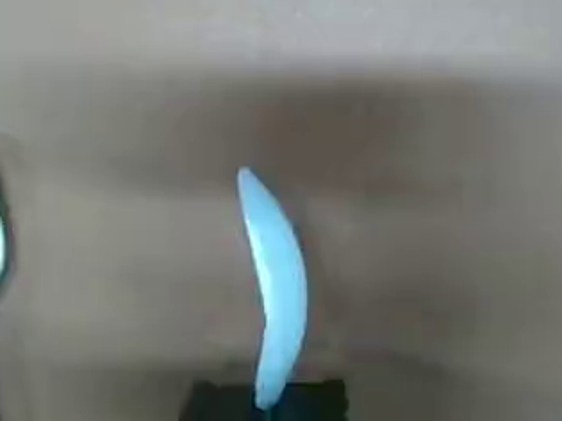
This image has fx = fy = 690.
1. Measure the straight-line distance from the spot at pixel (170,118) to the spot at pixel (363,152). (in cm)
5.0 cm.
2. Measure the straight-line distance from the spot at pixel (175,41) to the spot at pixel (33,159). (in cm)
4.9 cm.
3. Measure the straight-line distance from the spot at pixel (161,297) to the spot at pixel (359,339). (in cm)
5.4 cm.
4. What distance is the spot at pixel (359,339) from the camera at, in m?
0.181 m.
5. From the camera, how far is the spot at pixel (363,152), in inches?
6.8 in.
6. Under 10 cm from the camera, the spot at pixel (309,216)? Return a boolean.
False
